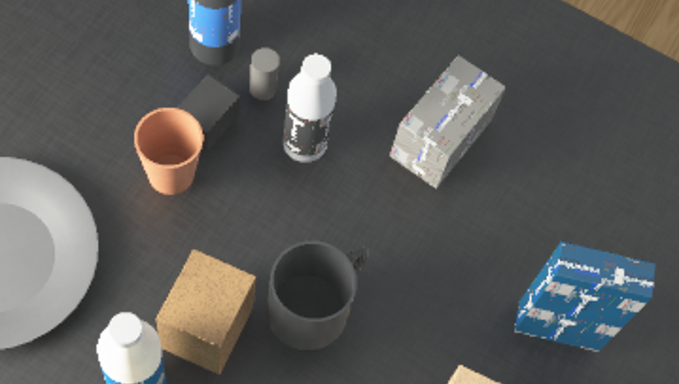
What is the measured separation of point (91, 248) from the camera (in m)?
1.239

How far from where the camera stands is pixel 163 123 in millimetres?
1268

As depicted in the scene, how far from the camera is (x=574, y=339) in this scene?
1252 mm

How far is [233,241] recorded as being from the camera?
128.3 cm

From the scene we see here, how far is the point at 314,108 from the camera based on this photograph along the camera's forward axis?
1231 mm

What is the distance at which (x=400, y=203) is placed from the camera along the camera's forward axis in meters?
1.325

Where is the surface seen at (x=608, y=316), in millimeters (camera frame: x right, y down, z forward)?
(277, 129, 1180)

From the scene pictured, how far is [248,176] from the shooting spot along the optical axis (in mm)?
1321

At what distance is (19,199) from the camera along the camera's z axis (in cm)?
127.1

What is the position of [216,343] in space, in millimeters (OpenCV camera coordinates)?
(-123, 152, 1130)

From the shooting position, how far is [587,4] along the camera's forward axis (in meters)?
2.614
